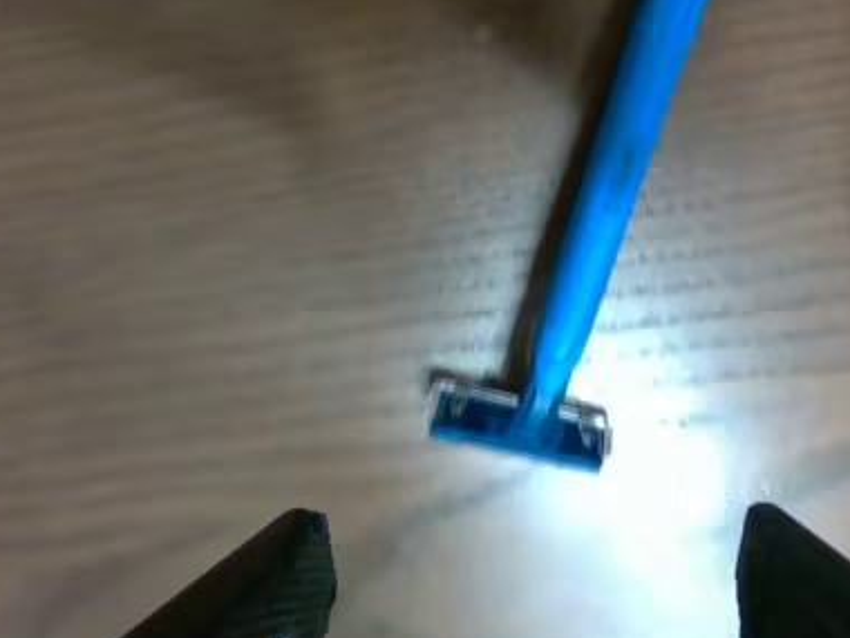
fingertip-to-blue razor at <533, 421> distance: 2 inches.
